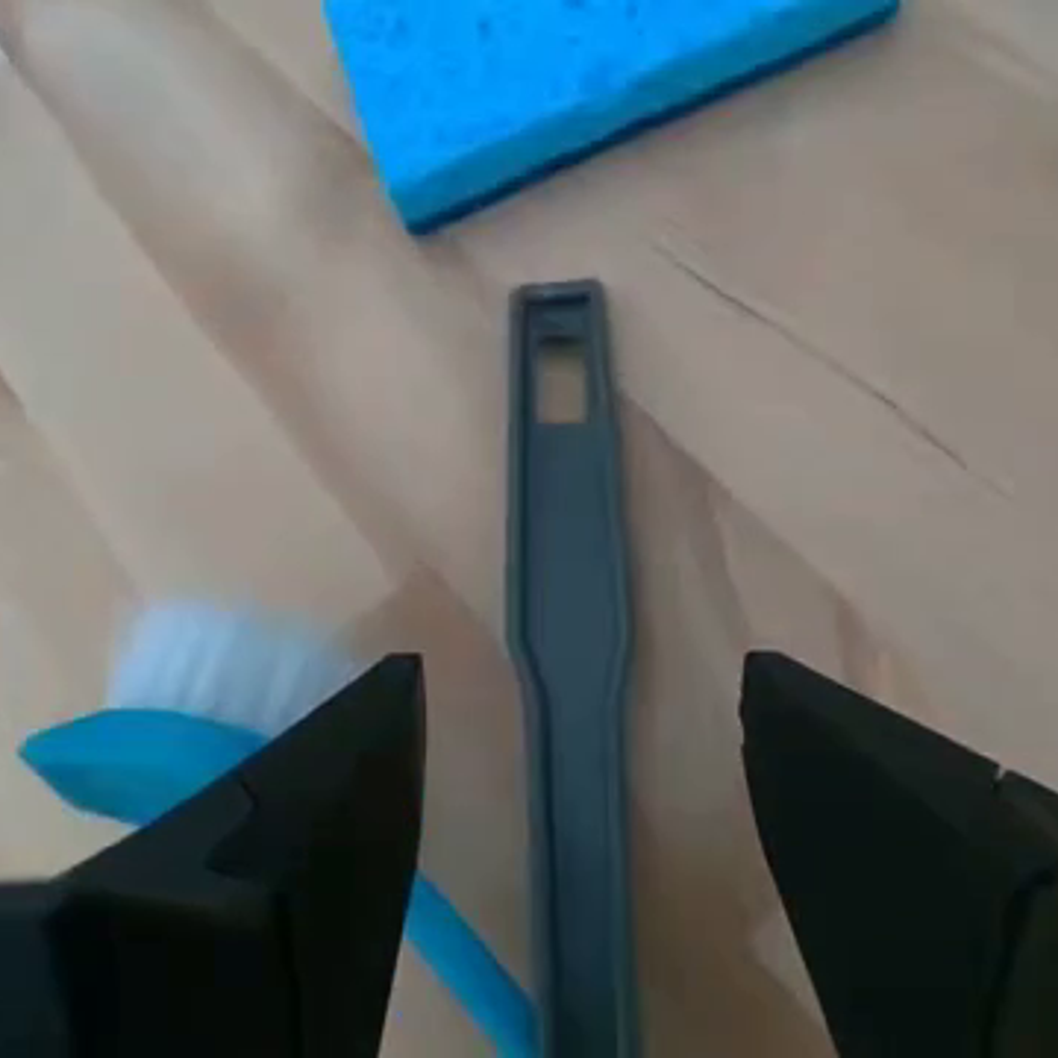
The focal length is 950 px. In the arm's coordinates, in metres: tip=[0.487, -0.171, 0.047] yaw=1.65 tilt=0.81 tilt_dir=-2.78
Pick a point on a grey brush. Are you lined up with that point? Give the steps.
Grey brush: at (565, 648)
Spot straight below the gripper: (650, 771)
Offset right in the image: about -0.012 m
Offset up in the image: about 0.019 m
Image right, in the arm's axes = (cos(yaw), sin(yaw)) = (cos(1.65), sin(1.65)) = (-0.079, 0.997)
Image up, in the arm's axes = (-sin(yaw), cos(yaw)) = (-0.997, -0.079)
Move = offset right * image right + offset up * image up = -0.012 * (-0.079, 0.997) + 0.019 * (-0.997, -0.079) = (-0.018, -0.013) m
New position = tip + move = (0.487, -0.171) + (-0.018, -0.013) = (0.469, -0.184) m
Length of the move = sqrt((-0.018)^2 + (-0.013)^2) = 0.022 m
Lined up (within 0.02 m)? 0.022 >= 0.02, so no
